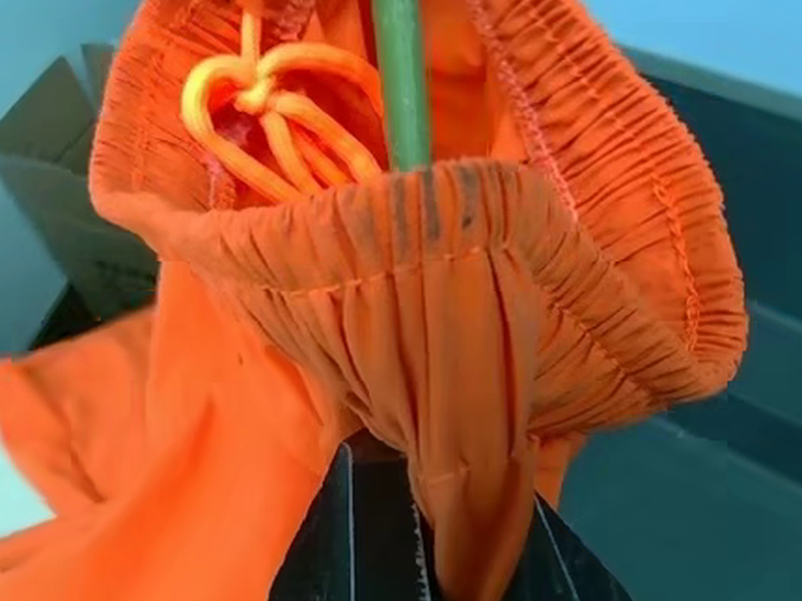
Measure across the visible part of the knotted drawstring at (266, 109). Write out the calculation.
Physical span: about 2.9 cm
Opposite edges: (186, 78), (369, 149)
Span in pixels = sqrt((369 - 186)^2 + (149 - 78)^2) = 196 px
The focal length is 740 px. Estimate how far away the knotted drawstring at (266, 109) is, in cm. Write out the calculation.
Distance from the camera = focal length * physical span / span in pixels = 740 * 2.9 / 196 = 10.9 cm
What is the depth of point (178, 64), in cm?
11.6
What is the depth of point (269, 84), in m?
0.113
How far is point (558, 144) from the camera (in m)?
0.114
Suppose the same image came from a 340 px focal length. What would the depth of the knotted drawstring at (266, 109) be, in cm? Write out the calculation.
Distance from the camera = focal length * physical span / span in pixels = 340 * 2.9 / 196 = 5.0 cm
